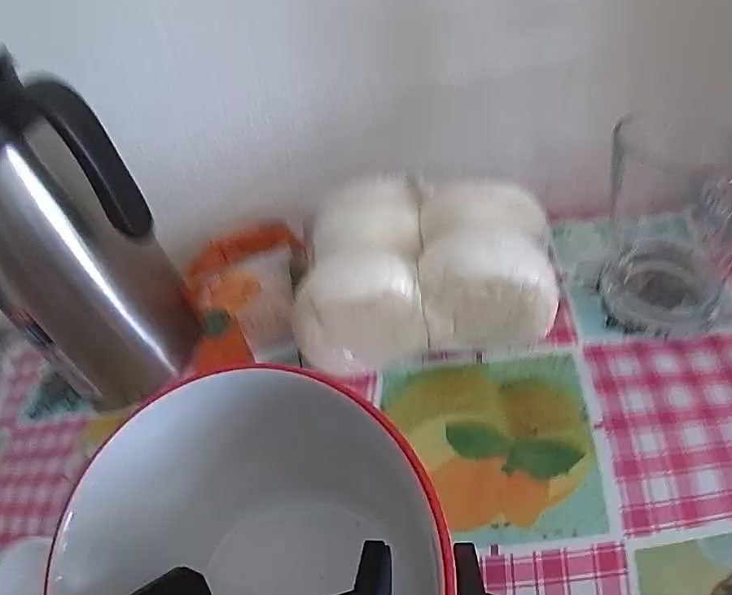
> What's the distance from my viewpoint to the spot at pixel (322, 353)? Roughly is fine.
283 millimetres
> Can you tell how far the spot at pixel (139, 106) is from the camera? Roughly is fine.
376 millimetres
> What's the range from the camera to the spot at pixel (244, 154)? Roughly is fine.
409 millimetres
